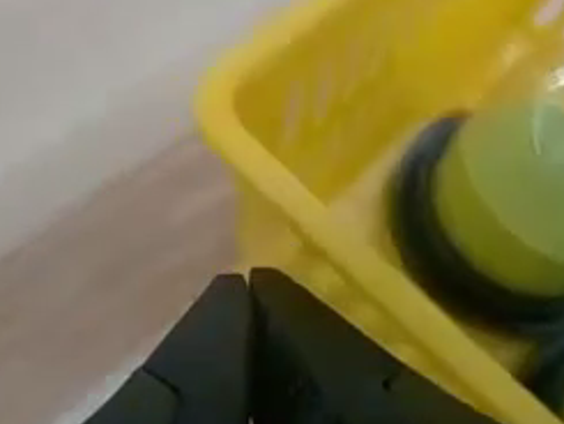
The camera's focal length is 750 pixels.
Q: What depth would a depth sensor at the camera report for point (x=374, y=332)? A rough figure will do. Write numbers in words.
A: ten centimetres
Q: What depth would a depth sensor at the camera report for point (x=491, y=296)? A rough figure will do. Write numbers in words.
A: fourteen centimetres
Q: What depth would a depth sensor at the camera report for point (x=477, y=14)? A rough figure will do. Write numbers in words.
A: sixteen centimetres
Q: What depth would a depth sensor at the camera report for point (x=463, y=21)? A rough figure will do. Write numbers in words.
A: sixteen centimetres
